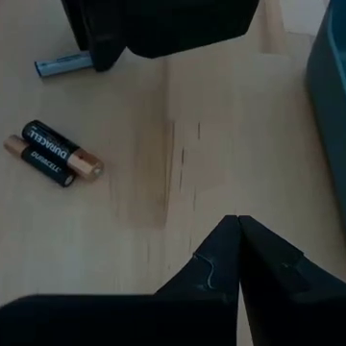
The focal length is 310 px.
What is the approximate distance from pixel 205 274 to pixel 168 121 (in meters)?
0.15

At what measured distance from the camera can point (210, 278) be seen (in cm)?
6.2

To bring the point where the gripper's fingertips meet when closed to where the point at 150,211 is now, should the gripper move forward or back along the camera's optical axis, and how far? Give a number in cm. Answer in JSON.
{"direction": "forward", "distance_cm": 7.3}

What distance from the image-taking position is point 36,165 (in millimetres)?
182

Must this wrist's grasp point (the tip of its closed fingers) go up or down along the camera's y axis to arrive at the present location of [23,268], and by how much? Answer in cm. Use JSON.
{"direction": "down", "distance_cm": 2.9}

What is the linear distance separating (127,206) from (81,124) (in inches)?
2.43

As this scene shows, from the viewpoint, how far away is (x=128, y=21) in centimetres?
11.5

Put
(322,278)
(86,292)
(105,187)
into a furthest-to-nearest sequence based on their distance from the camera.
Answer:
(105,187) → (86,292) → (322,278)

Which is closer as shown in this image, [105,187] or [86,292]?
[86,292]

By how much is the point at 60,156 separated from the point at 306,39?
0.21m

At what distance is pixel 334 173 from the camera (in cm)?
18.3

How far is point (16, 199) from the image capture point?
0.591 feet

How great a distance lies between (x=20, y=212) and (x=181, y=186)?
3.49 inches

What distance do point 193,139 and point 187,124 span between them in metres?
0.01

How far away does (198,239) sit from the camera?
6.86 inches

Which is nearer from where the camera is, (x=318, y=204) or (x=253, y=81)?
(x=318, y=204)

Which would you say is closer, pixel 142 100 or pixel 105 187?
pixel 105 187

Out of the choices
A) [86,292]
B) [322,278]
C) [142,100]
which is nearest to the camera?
[322,278]

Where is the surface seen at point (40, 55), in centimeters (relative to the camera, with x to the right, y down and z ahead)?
(-8.9, -8.0, 22.2)

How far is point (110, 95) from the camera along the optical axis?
211mm

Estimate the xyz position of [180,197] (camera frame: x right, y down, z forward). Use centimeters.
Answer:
(0.5, 1.4, 18.4)

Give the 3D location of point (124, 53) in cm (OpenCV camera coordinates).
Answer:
(-3.4, -8.5, 22.7)

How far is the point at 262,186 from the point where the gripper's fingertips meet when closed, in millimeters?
89

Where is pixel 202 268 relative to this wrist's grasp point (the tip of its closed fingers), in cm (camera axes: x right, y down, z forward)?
(-1.6, 0.2, -4.0)

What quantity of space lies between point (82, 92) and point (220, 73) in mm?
96

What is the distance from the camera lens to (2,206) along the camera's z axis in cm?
17.8

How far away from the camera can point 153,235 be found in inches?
6.87
